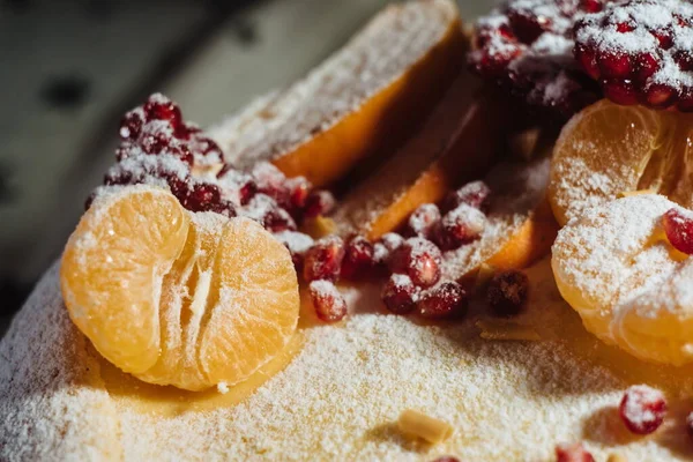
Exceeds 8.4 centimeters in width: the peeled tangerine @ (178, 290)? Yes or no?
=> No.
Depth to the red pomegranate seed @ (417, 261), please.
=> 21.8 centimeters.
